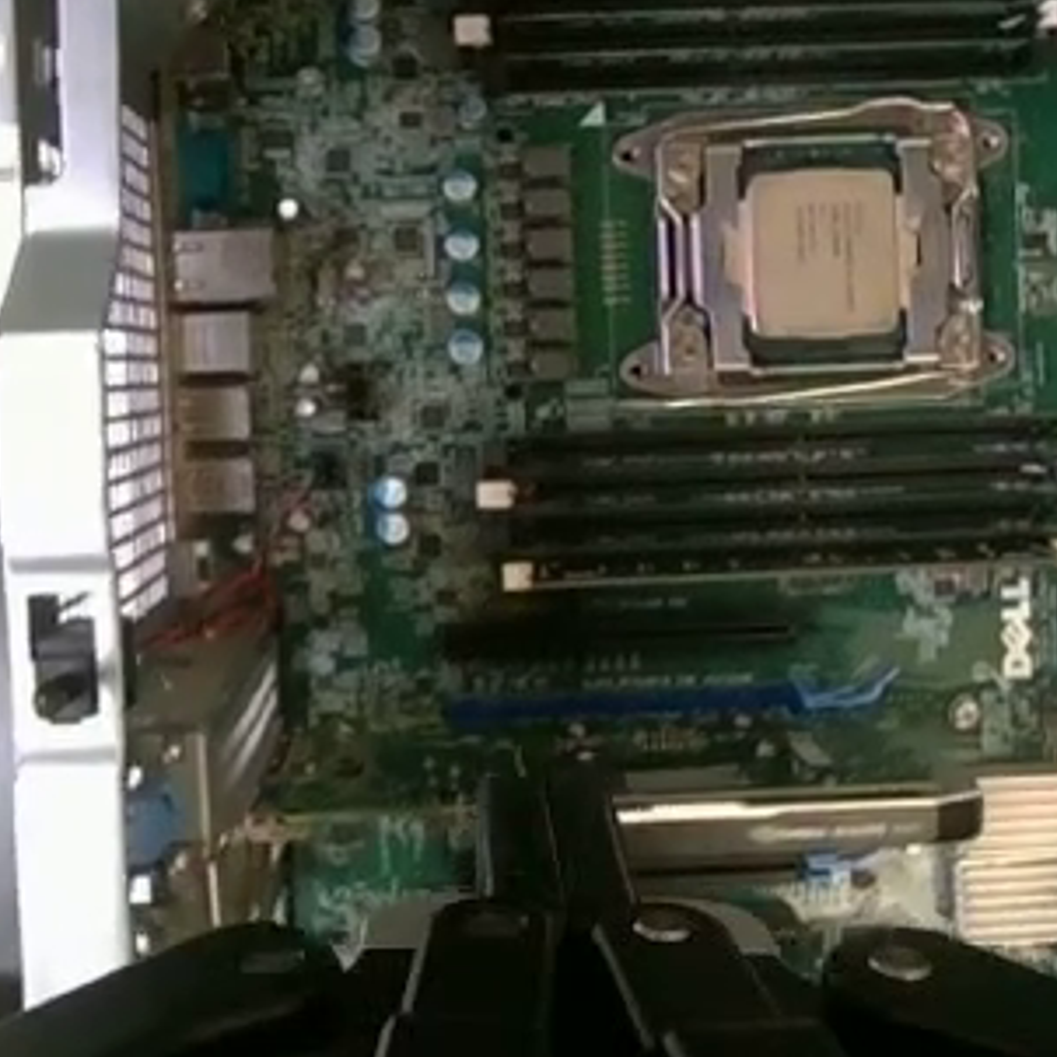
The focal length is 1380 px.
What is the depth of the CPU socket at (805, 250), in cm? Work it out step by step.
Real size ≈ 8.2 cm
Edges: (661, 253), (979, 248)
Size in pixels = √((979 − 661)² + (253 − 248)²) = 318 px
Distance = focal length × real size / size in pixels = 1380 × 8.2 / 318 = 35.6 cm
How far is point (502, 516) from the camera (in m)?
0.345
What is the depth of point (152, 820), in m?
0.245
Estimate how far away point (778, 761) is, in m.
0.306
